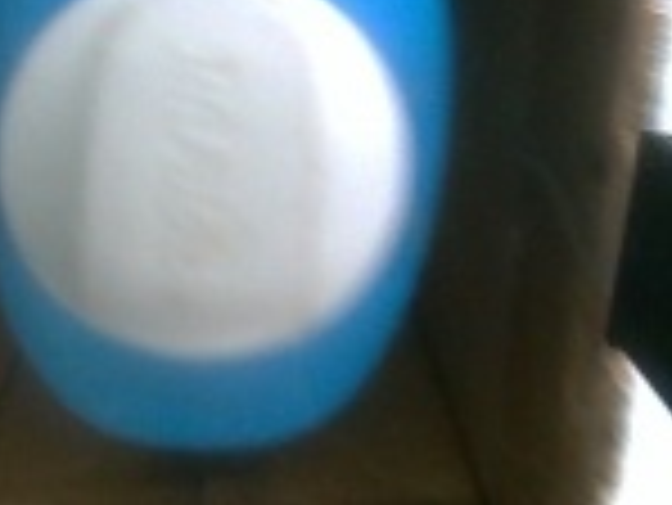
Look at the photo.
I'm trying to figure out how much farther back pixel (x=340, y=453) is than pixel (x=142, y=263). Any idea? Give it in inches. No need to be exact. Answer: About 2 inches
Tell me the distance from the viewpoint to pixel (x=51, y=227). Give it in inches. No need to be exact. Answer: About 4 inches
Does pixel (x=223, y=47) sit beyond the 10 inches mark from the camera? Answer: No
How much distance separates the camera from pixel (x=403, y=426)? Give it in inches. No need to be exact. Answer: About 7 inches
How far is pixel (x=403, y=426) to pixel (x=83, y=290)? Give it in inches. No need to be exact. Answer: About 3 inches
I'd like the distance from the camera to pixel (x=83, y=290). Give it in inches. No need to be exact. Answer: About 4 inches
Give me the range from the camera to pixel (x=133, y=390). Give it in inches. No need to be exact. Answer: About 5 inches
